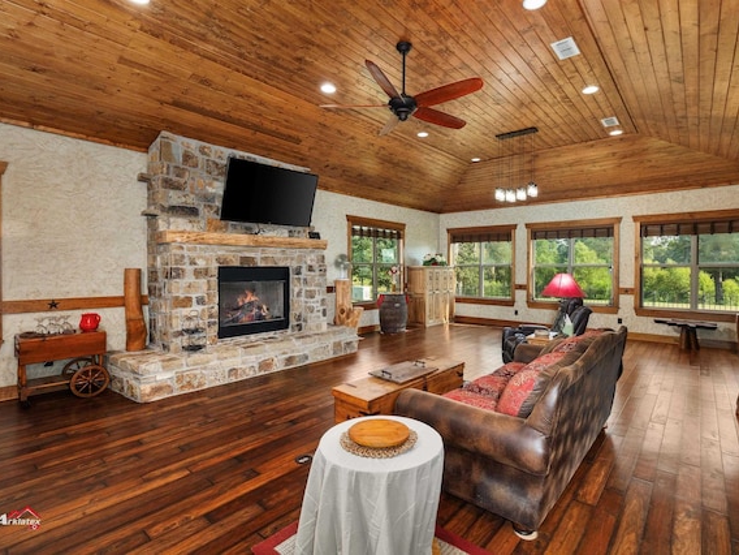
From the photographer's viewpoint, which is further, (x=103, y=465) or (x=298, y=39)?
(x=298, y=39)

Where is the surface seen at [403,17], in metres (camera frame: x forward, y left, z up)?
(3.36, -0.30, 2.20)

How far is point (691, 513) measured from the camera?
7.24 feet

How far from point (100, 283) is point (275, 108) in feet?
9.82

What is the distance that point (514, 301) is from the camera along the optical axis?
29.8ft

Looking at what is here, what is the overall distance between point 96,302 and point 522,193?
6.05m

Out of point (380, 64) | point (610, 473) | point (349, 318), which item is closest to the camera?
point (610, 473)

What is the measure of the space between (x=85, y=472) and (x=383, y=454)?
2.39 metres

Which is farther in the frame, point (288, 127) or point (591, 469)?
point (288, 127)

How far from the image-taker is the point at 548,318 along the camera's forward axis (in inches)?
337

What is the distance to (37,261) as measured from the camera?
176 inches

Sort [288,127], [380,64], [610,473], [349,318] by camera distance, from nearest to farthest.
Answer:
[610,473] < [380,64] < [288,127] < [349,318]

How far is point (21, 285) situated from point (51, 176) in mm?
1215

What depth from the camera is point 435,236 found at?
33.8 ft

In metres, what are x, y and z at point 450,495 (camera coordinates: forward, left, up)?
(2.45, -0.51, -1.35)

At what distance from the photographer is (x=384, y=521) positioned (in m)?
1.53

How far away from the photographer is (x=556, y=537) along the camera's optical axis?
2044 millimetres

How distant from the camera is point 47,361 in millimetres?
4333

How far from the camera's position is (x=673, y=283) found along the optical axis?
23.6 ft

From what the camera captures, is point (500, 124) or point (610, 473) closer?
point (610, 473)

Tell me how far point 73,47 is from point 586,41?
177 inches

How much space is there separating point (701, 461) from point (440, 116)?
11.6 feet

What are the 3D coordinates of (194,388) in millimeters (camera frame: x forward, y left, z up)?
(4627, 1979, -1264)
